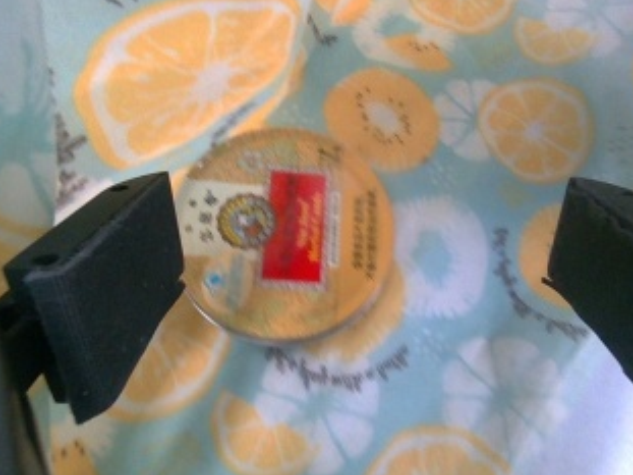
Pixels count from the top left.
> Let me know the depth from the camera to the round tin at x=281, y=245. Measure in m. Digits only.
0.136
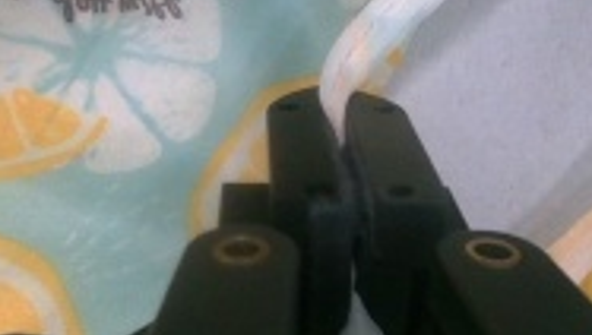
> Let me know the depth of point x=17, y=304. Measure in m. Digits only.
0.099
